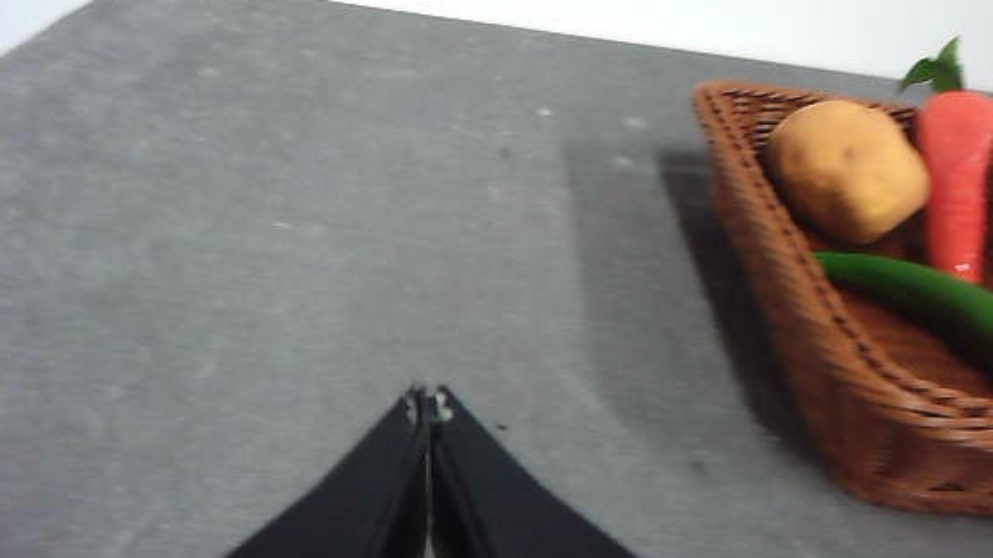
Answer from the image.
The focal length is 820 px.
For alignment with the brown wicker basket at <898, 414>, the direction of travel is right.
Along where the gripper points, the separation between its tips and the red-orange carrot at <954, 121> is thirty-three centimetres.
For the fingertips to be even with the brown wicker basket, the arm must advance ten centimetres.
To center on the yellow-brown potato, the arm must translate right.
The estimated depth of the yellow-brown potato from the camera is forty-one centimetres.
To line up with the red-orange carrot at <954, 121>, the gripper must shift right.
